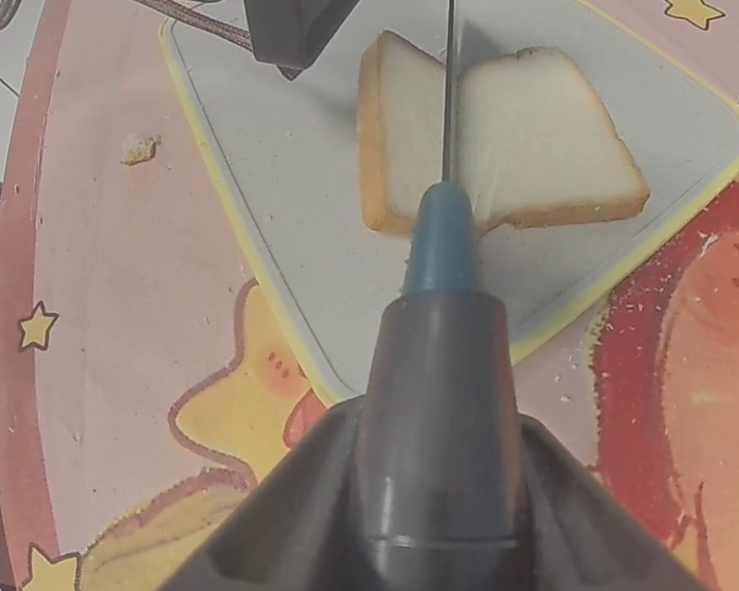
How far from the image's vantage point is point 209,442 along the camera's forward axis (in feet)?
0.481

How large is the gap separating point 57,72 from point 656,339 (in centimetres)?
33.4

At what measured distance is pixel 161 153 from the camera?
7.75 inches

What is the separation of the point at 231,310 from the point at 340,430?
8.6 centimetres

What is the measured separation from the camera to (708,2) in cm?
18.5

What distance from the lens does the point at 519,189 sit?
0.146m

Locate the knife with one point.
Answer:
[442,241]

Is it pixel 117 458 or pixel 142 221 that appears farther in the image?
pixel 142 221

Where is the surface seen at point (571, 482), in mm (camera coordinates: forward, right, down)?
(75, 33, 33)

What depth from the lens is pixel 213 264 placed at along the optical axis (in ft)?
0.558

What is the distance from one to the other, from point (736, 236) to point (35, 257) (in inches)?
10.97

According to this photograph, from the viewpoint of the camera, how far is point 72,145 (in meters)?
0.211

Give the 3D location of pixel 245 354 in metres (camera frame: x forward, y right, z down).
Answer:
(0.156, -0.040, 0.020)

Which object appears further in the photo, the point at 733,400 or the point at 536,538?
the point at 733,400

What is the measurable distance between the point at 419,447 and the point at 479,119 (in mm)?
127

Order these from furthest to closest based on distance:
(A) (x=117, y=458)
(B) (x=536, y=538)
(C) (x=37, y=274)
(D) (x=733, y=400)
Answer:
(C) (x=37, y=274)
(A) (x=117, y=458)
(D) (x=733, y=400)
(B) (x=536, y=538)

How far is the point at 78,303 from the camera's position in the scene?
173mm

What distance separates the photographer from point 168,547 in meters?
0.136
